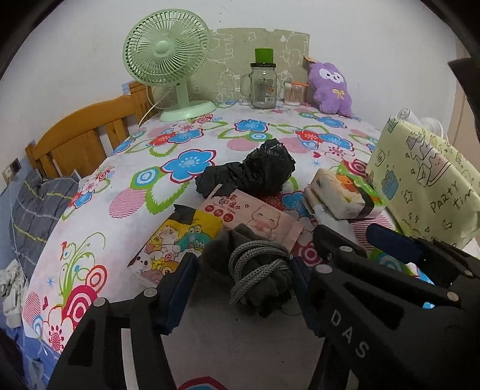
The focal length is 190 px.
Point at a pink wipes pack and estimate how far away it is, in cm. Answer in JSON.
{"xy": [254, 216], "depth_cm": 16.3}
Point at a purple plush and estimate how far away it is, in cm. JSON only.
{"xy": [329, 87], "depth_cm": 43.0}
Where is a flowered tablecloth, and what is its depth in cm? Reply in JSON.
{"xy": [135, 180], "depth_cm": 23.8}
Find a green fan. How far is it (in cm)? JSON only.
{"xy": [168, 60], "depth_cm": 29.1}
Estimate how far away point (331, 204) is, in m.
0.151
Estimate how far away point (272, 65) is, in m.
0.384
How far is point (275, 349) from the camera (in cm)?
9.4
